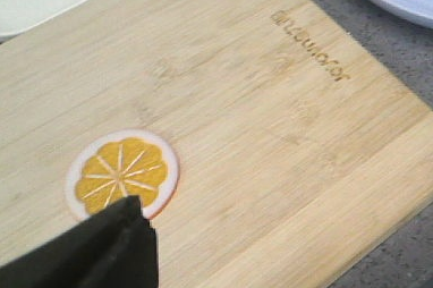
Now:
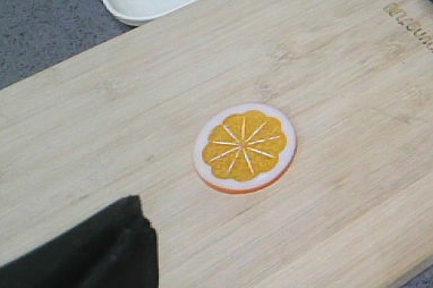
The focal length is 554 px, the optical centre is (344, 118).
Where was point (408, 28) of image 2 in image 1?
[296, 39]
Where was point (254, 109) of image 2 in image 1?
[131, 136]
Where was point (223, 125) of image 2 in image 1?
[98, 156]
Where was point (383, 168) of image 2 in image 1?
[271, 194]
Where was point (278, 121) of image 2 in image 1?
[158, 149]
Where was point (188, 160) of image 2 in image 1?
[60, 197]
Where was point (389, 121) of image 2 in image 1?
[277, 142]
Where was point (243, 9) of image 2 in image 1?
[118, 20]
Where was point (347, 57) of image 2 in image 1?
[233, 72]
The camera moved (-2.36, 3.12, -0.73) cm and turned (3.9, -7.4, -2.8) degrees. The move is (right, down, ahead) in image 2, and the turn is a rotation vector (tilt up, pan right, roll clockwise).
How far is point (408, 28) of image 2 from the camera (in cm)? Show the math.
In image 1: (296, 39)
Lens distortion: small
Corrected for the turn = (296, 39) rotated by (-3.9, 7.4, 2.8) degrees = (371, 77)
Shift in y = 77 - 28 = 49 px
Pixels from centre = 77 - 118 = -41 px
Depth = (focal length * move down - pixels from centre * move ahead) / shift = (554 * 3.12 - (-41) * (-0.73)) / 49 = (1728.48 - 29.93) / 49 = 1698.55 / 49 = 34.7 cm
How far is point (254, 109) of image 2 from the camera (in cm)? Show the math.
In image 1: (131, 136)
Lens distortion: small
Corrected for the turn = (131, 136) rotated by (-3.9, 7.4, 2.8) degrees = (208, 164)
Shift in y = 164 - 109 = 55 px
Pixels from centre = 164 - 118 = 46 px
Depth = (focal length * move down - pixels from centre * move ahead) / shift = (554 * 3.12 - 46 * (-0.73)) / 55 = (1728.48 - (-33.58)) / 55 = 1762.06 / 55 = 32.0 cm
